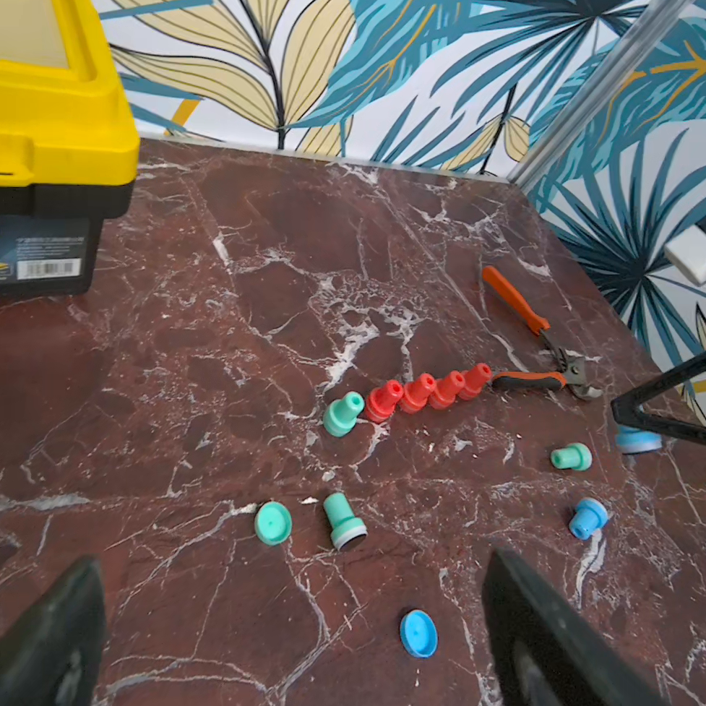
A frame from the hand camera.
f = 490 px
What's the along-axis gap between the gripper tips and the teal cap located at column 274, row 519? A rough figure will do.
7 inches ahead.
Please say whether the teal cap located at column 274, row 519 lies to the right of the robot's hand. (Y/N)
N.
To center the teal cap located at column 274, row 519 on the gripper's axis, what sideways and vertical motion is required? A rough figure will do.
Move the gripper 1 inch to the left and 8 inches down.
